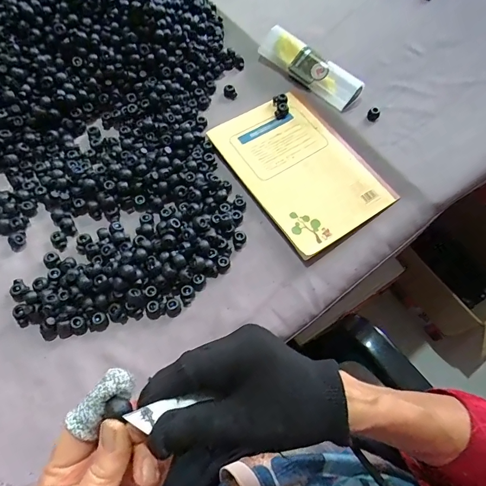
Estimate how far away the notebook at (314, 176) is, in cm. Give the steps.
Edge pixels: (256, 106), (354, 230)
Actual span: about 19.2 cm
Apparent span = sqrt((354 - 256)^2 + (230 - 106)^2) = 158 px
Focal length: about 380 px
Distance = focal length * actual span / apparent span = 380 * 19.2 / 158 = 46.2 cm
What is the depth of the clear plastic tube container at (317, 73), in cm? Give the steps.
Edge pixels: (264, 38), (355, 99)
Actual span: about 14.7 cm
Apparent span = sqrt((355 - 264)^2 + (99 - 38)^2) = 110 px
Distance = focal length * actual span / apparent span = 380 * 14.7 / 110 = 50.8 cm
